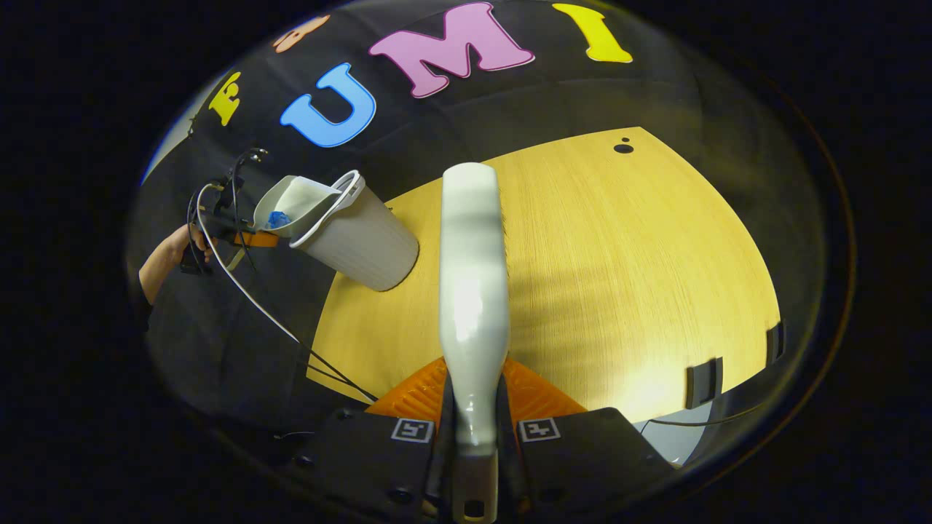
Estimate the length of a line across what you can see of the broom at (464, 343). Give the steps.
Actual size ~ 3.1 cm
Edges: (440, 343), (507, 343)
Size in the image = 507 - 440 = 67 px
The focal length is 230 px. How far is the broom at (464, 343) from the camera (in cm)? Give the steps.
Depth = focal length * actual size / size in the image = 230 * 3.1 / 67 = 10.6 cm
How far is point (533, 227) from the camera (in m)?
0.422
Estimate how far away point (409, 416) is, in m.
0.076
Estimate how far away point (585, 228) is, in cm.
36.4
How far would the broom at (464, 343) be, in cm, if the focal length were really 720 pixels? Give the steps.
Depth = focal length * actual size / size in the image = 720 * 3.1 / 67 = 33.3 cm
